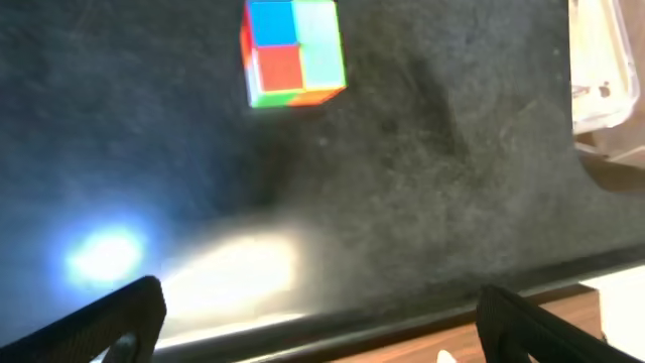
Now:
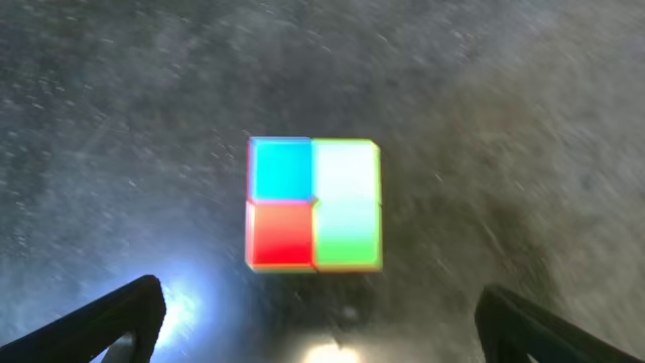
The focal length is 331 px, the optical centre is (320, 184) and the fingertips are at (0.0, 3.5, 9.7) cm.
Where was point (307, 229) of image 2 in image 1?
[297, 65]
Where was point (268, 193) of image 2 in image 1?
[266, 40]
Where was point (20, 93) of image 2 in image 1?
out of view
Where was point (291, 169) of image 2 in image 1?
[280, 23]
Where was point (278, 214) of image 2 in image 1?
[275, 55]
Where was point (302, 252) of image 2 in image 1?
[295, 81]
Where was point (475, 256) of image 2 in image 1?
[400, 94]
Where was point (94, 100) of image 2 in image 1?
out of view
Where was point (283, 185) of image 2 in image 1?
[276, 34]
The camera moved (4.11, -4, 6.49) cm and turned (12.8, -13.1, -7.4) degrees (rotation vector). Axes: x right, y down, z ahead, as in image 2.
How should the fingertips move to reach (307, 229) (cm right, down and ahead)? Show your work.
Match in image 1: (297, 65)
Lens distortion: small
Without the rotation = (297, 65) rotated by (-12.8, 13.1, 7.4) degrees = (383, 145)
Disparity in y = 145 − 229 = -84 px
Pixels from centre = 145 − 184 = -39 px
Depth = (focal length × move down − pixels from centre × move ahead) ÷ disparity = (331 × (-4) − (-39) × 6.49) ÷ (-84) = (-1324 − (-253.11)) ÷ (-84) = -1070.89 ÷ (-84) = 12.7 cm
Right of the camera = (x − centre x) × depth ÷ focal length = (307 − 320) × 12.7 ÷ 331 = -0.5 cm
Down from the camera = (y − centre y) × depth ÷ focal length = (229 − 184) × 12.7 ÷ 331 = 1.7 cm
From the fingertips = (right, down, depth) − fingertips = (-0.5, 1.7, 12.7) − (0.0, 3.5, 9.7) = (-0.5, -1.8, 3.0) cm
Between the fingers? no
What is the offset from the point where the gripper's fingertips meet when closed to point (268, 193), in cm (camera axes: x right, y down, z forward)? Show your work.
Match in image 1: (266, 40)
Lens distortion: small
Without the rotation = (266, 40) rotated by (-12.8, 13.1, 7.4) degrees = (356, 121)
Disparity in x = 356 − 268 = 88 px
Pixels from centre = 356 − 320 = 36 px
Depth = (focal length × move right − pixels from centre × move ahead) ÷ disparity = (331 × 4.11 − 36 × 6.49) ÷ 88 = (1360.41 − 233.64) ÷ 88 = 1126.77 ÷ 88 = 12.8 cm
Right of the camera = (x − centre x) × depth ÷ focal length = (268 − 320) × 12.8 ÷ 331 = -2.0 cm
Down from the camera = (y − centre y) × depth ÷ focal length = (193 − 184) × 12.8 ÷ 331 = 0.3 cm
From the fingertips = (right, down, depth) − fingertips = (-2.0, 0.3, 12.8) − (0.0, 3.5, 9.7) = (-2.0, -3.2, 3.1) cm
Between the fingers? no
